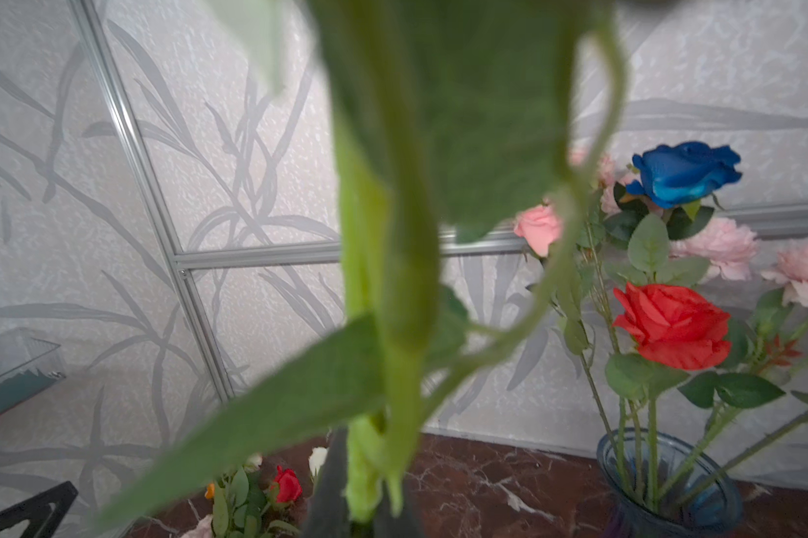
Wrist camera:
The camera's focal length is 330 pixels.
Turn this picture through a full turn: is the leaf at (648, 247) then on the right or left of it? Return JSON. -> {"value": "right"}
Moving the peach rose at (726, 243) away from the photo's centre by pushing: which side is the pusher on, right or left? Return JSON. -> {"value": "left"}
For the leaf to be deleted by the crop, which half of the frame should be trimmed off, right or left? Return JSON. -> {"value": "right"}
